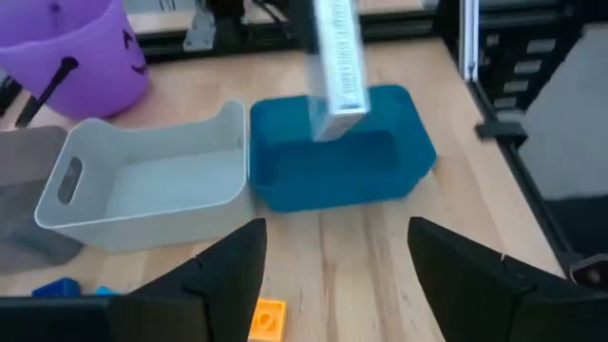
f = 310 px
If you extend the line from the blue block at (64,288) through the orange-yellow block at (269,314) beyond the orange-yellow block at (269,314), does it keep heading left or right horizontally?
right
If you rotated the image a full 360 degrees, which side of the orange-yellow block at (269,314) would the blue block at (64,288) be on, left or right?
left
